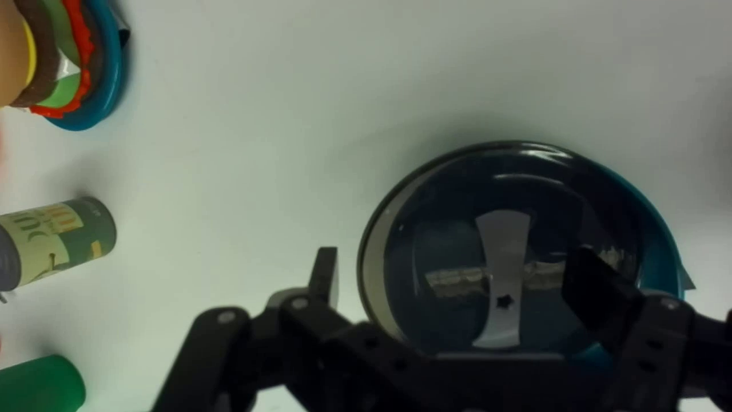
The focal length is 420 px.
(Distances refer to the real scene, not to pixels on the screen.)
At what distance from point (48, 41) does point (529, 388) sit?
10.41 inches

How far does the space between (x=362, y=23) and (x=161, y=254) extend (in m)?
0.191

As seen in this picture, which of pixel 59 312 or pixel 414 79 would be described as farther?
pixel 59 312

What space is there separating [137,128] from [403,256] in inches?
7.20

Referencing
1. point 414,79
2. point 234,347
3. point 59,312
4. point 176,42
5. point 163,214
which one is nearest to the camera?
point 234,347

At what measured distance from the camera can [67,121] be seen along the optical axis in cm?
24.8

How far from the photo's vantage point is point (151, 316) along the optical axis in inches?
11.39

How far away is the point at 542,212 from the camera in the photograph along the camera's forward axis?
0.167 meters

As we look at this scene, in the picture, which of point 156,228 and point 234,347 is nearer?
point 234,347

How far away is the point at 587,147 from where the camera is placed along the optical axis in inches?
6.74

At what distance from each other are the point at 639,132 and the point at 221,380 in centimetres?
16.9

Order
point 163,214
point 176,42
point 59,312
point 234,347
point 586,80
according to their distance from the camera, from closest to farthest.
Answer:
point 234,347, point 586,80, point 176,42, point 163,214, point 59,312

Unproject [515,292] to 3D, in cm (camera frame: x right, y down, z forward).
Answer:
(6.2, 3.6, 17.5)

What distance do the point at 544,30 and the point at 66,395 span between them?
1.310 ft

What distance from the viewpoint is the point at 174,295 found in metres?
0.276

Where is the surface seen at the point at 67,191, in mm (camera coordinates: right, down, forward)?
(-206, -11, 288)

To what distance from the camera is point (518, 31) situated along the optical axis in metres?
0.169

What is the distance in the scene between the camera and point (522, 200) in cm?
16.8

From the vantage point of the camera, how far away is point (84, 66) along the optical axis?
0.750ft

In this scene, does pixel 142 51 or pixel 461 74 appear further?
pixel 142 51

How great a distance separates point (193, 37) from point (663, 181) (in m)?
0.231

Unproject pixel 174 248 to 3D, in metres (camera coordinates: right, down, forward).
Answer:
(-0.122, 0.026, 0.266)

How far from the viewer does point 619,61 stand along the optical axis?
160 mm
